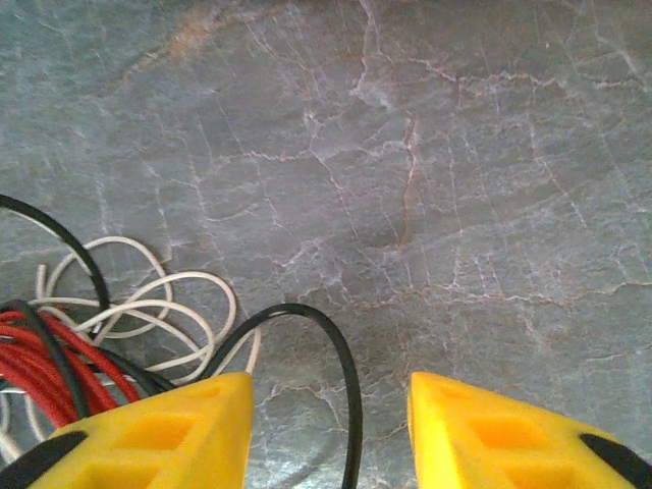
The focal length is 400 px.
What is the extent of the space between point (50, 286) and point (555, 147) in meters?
0.176

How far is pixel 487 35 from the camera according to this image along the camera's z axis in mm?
127

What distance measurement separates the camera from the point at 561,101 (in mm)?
124

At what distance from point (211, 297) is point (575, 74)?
0.137 meters

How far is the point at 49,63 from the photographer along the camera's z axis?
141 millimetres

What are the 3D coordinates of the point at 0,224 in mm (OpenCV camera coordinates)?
(-118, -6, 141)

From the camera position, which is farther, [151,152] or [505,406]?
[151,152]

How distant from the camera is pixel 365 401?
5.02 inches

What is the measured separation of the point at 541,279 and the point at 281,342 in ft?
0.278

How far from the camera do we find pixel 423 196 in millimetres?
128

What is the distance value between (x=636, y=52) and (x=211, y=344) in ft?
0.538

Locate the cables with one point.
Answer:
(112,336)

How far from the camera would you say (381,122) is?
129mm

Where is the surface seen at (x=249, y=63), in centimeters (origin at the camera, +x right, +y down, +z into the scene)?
(-2.7, -6.0, 13.4)

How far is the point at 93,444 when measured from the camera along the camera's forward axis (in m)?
0.061

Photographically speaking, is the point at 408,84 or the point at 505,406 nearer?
the point at 505,406

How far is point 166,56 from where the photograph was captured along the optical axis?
0.450ft
